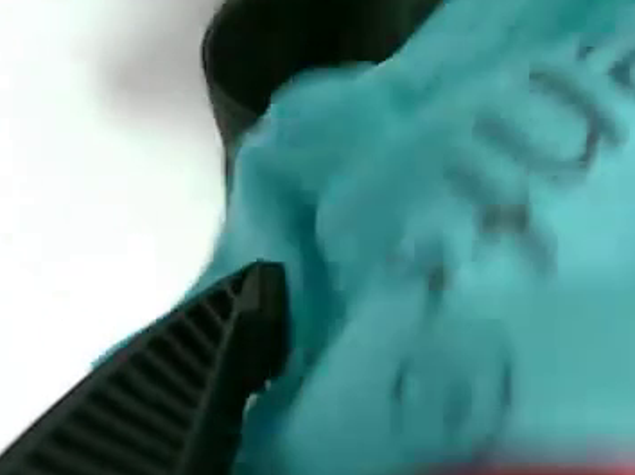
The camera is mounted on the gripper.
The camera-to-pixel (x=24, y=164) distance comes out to 8.1 inches.
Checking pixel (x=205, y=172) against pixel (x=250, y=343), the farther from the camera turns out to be pixel (x=205, y=172).
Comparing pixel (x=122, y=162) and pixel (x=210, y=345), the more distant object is pixel (x=122, y=162).
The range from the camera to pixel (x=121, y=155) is 8.0 inches.
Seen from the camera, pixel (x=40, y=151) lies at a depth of 8.0 inches.
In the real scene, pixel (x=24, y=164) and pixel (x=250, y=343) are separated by 4.4 inches, point to point.
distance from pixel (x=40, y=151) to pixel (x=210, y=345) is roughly 4.5 inches
